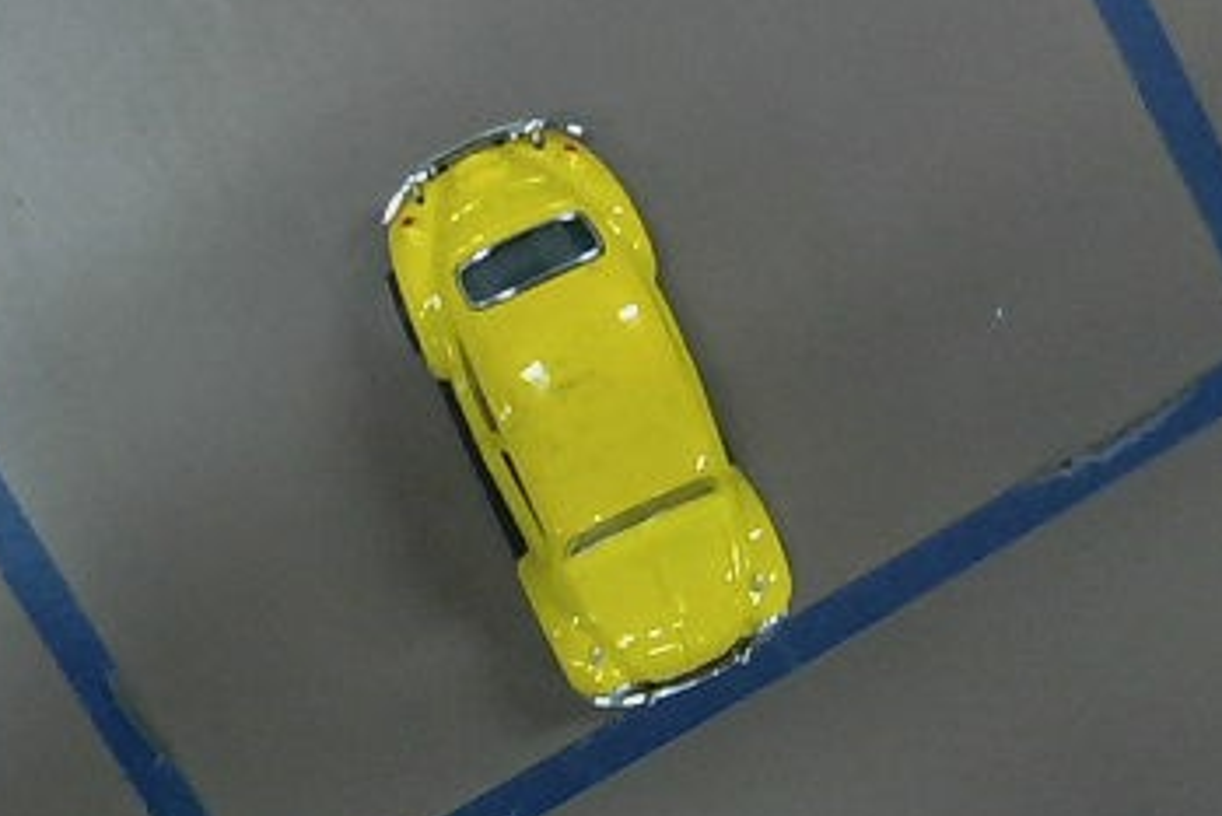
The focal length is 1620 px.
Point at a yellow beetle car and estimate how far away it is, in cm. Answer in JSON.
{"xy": [653, 565], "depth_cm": 29.5}
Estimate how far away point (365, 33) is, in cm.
31.1
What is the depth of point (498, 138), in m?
0.311
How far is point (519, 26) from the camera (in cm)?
31.2
